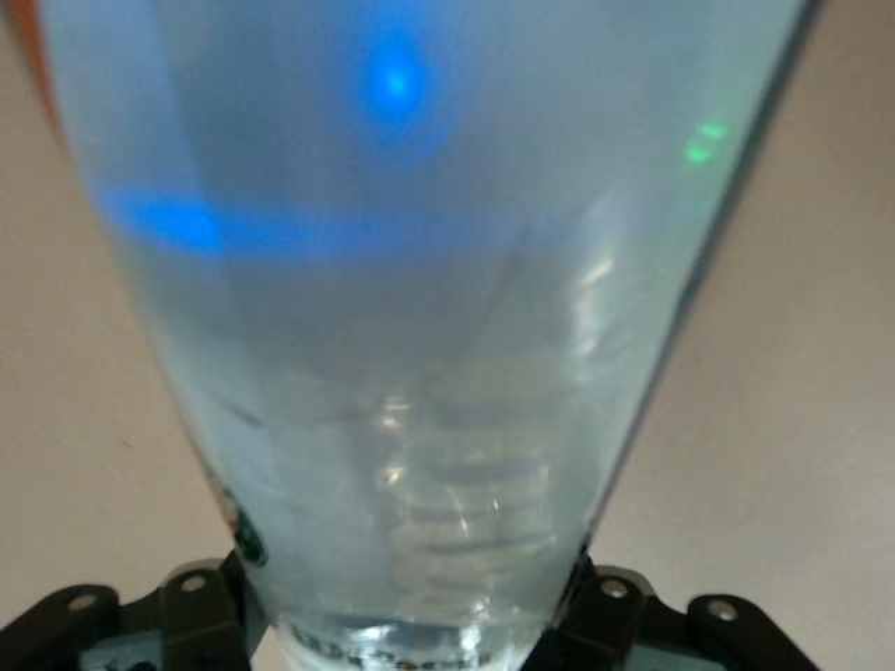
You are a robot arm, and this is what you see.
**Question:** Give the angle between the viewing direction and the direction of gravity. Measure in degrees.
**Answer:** 38°

